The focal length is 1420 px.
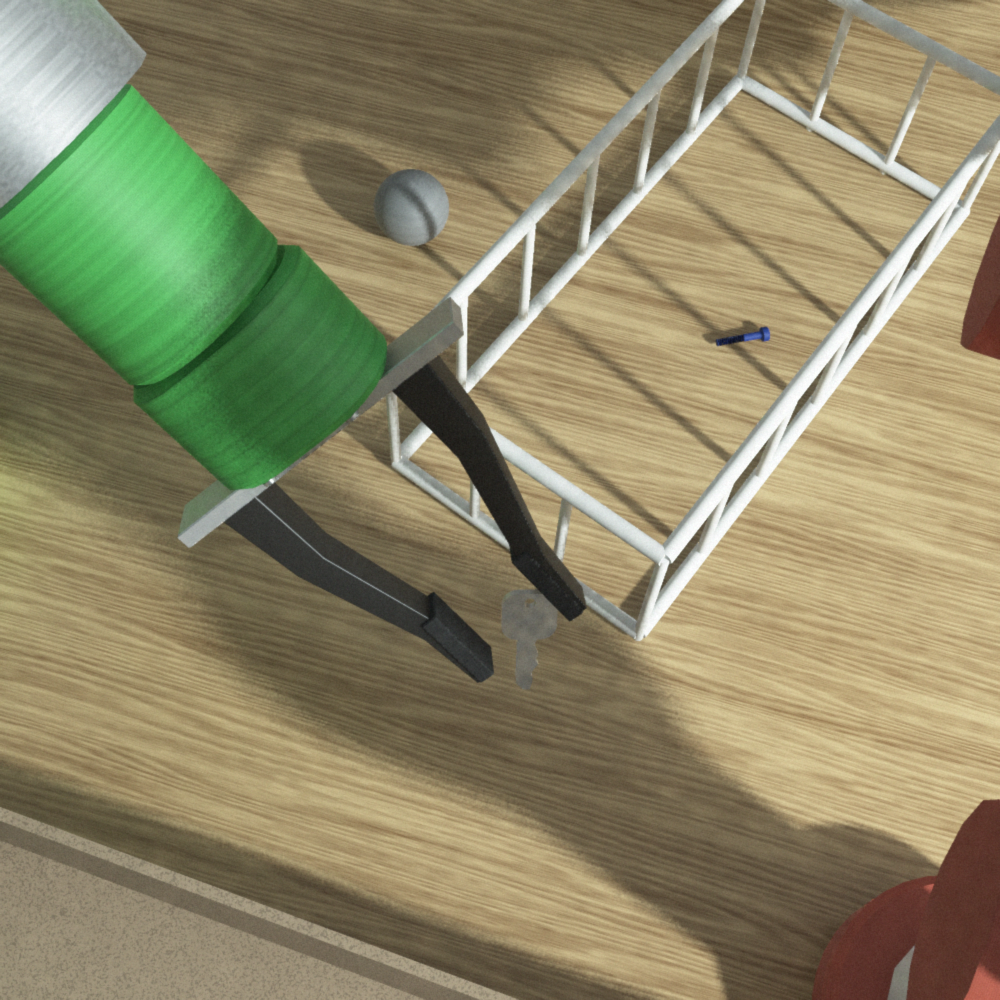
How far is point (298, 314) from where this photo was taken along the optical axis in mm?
415

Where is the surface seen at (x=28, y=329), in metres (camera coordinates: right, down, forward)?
(-0.244, -0.088, 0.734)

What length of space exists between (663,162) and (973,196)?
0.167 metres

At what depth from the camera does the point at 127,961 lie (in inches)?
23.56

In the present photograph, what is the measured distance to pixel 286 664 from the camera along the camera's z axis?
66.0 cm

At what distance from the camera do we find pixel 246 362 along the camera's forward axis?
414mm

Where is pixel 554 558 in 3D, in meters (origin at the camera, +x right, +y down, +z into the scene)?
(0.019, 0.020, 0.489)

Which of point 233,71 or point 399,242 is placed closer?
point 399,242

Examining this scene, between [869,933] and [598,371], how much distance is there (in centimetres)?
30.4

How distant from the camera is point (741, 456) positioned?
603 mm

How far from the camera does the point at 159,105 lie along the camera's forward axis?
2.623ft

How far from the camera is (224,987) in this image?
59.5 cm

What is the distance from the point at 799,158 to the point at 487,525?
0.291 metres

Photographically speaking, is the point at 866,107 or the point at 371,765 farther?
the point at 866,107

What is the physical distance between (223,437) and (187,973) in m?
0.281

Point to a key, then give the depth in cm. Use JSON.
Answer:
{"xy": [527, 628], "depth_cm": 49.9}

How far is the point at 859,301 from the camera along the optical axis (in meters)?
0.639
